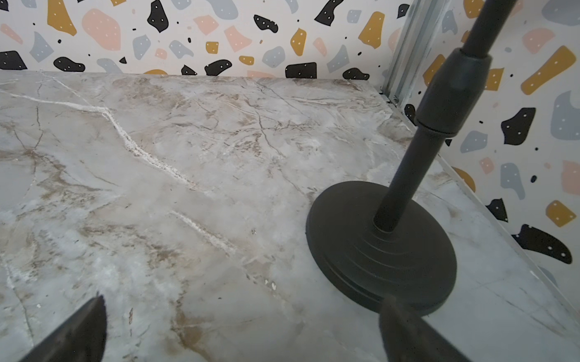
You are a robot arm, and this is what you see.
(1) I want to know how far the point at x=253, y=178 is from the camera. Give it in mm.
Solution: It's 286 millimeters away.
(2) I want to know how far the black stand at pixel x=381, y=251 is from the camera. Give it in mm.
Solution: It's 229 millimeters away.
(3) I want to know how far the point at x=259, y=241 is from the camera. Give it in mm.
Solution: It's 235 millimeters away.
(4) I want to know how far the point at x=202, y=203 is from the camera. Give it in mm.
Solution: It's 251 millimeters away.
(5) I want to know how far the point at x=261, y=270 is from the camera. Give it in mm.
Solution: It's 218 millimeters away.
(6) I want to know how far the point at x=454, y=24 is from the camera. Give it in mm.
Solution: It's 411 millimeters away.
